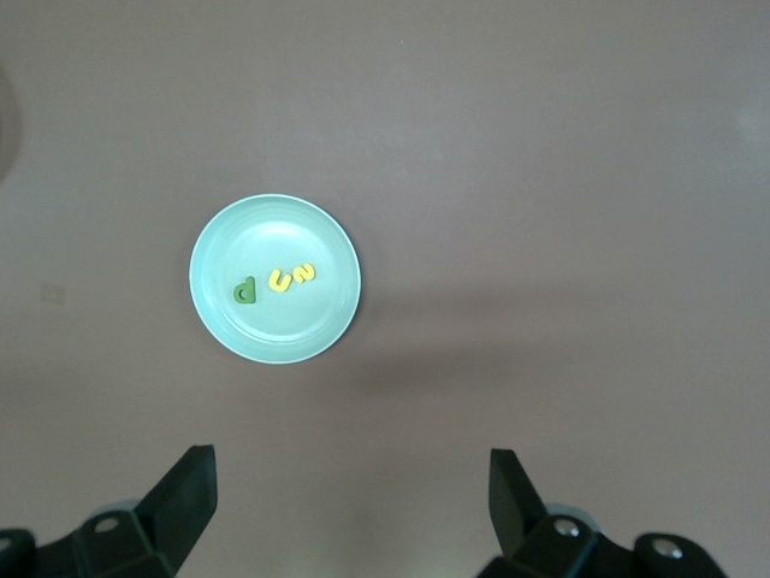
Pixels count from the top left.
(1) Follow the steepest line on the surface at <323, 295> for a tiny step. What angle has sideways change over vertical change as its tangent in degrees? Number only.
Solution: 88
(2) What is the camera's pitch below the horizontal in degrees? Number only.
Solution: 81
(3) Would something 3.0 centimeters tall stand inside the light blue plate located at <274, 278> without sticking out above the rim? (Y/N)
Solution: N
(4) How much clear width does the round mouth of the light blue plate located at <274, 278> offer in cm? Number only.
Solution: 18.8
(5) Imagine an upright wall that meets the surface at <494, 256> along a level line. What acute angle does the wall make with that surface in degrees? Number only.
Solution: 90
